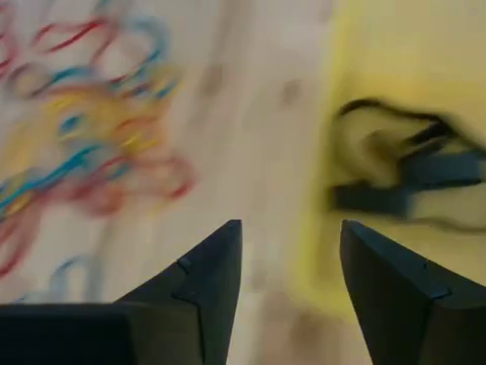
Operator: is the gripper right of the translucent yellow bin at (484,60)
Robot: No
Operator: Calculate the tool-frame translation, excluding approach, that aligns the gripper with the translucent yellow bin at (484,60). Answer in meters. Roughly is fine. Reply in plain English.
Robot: The alignment correction needed for the translucent yellow bin at (484,60) in the end effector's frame is 0.16m right and 0.05m up.
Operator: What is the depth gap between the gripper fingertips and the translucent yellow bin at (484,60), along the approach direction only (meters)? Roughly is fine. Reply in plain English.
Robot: The forward distance from the fingertips along the approach axis to the translucent yellow bin at (484,60) is 0.17m.
